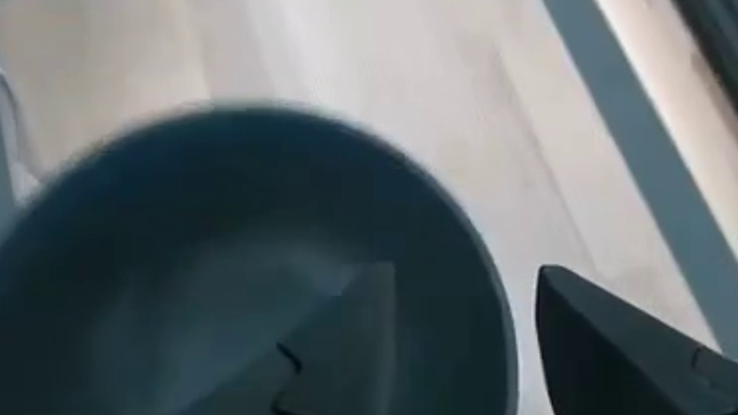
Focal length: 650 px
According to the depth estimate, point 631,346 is 73 mm from the camera.
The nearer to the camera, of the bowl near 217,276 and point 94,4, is the bowl near 217,276.
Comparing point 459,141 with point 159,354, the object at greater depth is point 459,141.
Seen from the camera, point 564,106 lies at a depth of 281 mm.
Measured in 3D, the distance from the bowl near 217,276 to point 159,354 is 32 mm.
